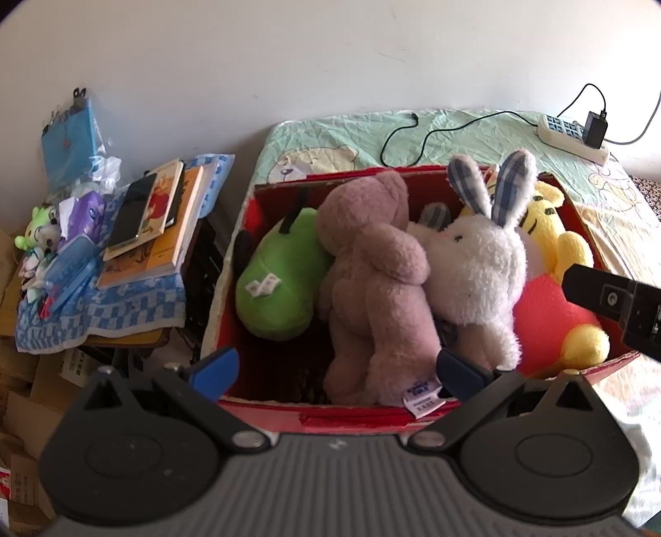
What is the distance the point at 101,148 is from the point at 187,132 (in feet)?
0.742

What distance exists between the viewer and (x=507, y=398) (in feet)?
0.239

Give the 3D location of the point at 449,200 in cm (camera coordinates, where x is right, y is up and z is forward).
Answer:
(10.2, 7.1, 27.3)

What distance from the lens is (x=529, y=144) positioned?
1.592ft

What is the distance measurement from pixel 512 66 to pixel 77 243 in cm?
96.8

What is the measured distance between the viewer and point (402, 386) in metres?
0.143

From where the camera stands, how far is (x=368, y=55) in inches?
19.38

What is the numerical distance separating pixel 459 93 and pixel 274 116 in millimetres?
407

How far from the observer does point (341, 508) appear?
1.61 inches

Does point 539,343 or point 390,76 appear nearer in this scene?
point 539,343

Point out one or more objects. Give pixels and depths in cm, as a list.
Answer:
- blue checked cloth (99, 305): 38.8 cm
- red shirt (554, 314): 18.2 cm
- red cardboard box (351, 417): 15.5 cm
- pink bear (380, 289): 16.5 cm
- white rabbit (475, 272): 16.0 cm
- green plush (277, 285): 19.0 cm

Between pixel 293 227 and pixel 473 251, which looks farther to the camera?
pixel 293 227

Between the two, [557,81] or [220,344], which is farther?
[557,81]

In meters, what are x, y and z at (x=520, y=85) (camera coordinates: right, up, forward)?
(0.403, 0.427, 0.507)

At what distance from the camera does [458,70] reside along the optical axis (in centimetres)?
50.3

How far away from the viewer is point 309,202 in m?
0.272

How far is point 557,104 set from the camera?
52.5 centimetres

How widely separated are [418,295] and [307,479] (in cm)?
12.8
